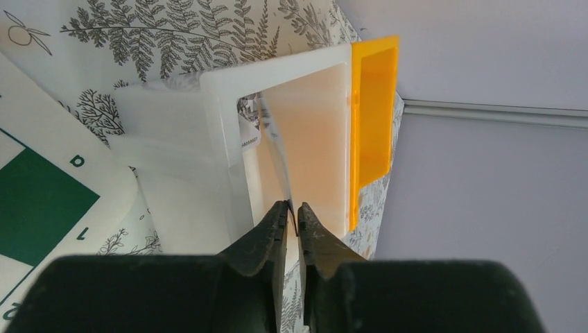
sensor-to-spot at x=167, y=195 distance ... 149 mm.
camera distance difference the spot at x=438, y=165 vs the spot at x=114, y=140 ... 544 mm.
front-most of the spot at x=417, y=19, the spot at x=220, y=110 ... The spot at x=220, y=110.
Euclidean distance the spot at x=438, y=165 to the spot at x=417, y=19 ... 425 mm.
